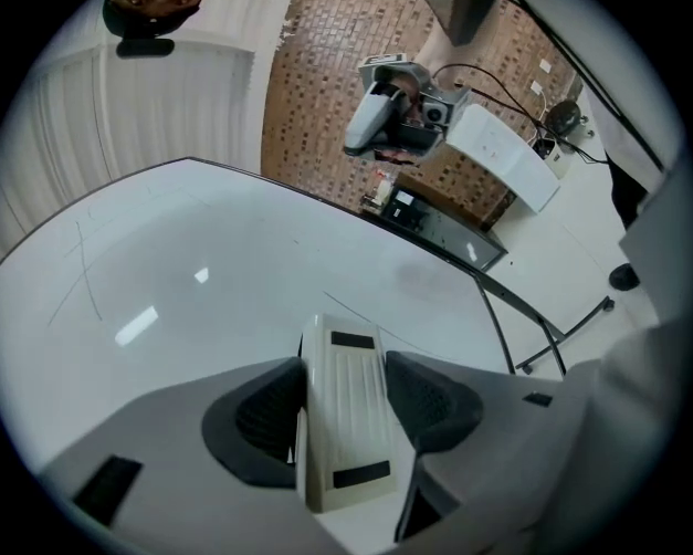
Operator: Give me the range from the camera to the eraser @ (345,418). Roughly is fine. Write numbers in words.
Robot: three inches
Operator: What's the camera depth reading for the point at (217,232)? Roughly is fine. Write numbers in words.
Robot: seven inches
Operator: Find the depth of the point at (311,228). Roughly is fine. Write numbers in words.
Robot: ten inches
Operator: From the camera, how far is the point at (304,167)? Roughly is fine. Write numbers in words.
Robot: fifty-eight inches
Operator: Who's farther from the camera here, the point at (352,252) or the point at (214,145)?
Robot: the point at (214,145)
Operator: For this image, determine the depth of the point at (340,161). Roughly is fine. Write numbers in words.
Robot: fifty-four inches
